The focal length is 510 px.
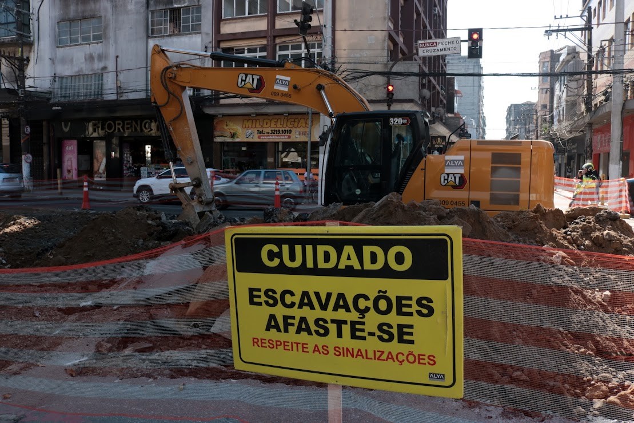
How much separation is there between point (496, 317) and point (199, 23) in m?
28.3

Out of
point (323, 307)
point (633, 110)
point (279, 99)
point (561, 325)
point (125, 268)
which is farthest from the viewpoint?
point (633, 110)

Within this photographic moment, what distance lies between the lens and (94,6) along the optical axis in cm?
3095

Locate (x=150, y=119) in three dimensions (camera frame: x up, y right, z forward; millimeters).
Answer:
(5315, -9700, 29641)

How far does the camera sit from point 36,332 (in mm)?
4332

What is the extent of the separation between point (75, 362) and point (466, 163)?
5.72 metres

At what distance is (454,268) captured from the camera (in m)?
2.20

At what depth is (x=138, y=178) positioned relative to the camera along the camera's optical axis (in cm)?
2773

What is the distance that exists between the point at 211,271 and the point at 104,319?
1132 mm

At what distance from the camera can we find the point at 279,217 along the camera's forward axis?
7.46m

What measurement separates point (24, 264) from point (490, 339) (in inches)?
305

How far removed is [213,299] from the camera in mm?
4105

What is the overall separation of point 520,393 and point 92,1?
3432 centimetres

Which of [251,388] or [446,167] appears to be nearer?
[251,388]

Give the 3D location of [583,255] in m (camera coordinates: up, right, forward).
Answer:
(-0.28, 1.71, 3.27)

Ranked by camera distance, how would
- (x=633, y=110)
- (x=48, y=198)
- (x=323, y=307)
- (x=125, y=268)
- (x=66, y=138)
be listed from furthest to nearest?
(x=66, y=138), (x=633, y=110), (x=48, y=198), (x=125, y=268), (x=323, y=307)

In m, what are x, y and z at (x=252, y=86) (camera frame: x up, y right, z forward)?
(2.28, -1.18, 9.30)

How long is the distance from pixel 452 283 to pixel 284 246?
2.69 feet

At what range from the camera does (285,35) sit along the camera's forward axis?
26.7 metres

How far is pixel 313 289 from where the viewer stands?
2.49 metres

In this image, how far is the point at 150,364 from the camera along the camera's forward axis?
4207 mm

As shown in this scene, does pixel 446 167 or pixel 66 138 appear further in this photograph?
pixel 66 138
